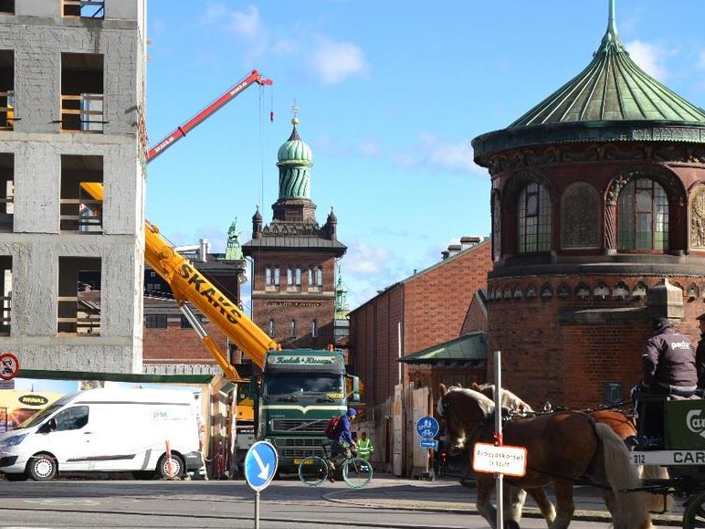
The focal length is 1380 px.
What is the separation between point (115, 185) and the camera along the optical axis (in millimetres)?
42374

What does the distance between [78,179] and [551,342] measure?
2282 centimetres

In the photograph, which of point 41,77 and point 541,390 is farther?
point 41,77

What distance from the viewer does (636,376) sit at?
31034 millimetres

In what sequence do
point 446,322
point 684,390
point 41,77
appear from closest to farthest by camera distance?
point 684,390 → point 41,77 → point 446,322

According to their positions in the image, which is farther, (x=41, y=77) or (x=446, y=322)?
(x=446, y=322)

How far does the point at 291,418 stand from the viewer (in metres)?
38.4

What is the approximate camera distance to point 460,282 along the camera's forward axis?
67.5 meters

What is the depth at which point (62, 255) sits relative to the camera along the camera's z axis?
41.8 metres

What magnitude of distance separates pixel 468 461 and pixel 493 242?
16.4m

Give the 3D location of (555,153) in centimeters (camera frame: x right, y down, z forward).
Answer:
(475, -258, 3224)

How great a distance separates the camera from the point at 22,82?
41.9 metres

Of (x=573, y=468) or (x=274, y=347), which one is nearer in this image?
(x=573, y=468)

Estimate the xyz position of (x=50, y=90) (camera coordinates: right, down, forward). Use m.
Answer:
(-9.17, -5.27, 42.06)

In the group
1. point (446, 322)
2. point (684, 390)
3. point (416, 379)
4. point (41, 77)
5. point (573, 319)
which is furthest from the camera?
point (446, 322)

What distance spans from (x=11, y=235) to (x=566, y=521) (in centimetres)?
2902

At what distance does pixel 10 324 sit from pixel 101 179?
9.64 metres

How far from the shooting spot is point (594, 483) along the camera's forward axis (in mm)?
15955

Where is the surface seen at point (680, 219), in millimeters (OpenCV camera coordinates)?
(7547, -1028, 31693)

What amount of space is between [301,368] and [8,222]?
1057cm

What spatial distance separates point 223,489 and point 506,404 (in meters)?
13.1

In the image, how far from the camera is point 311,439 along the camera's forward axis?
38.3 meters

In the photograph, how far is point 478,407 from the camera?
1791 centimetres
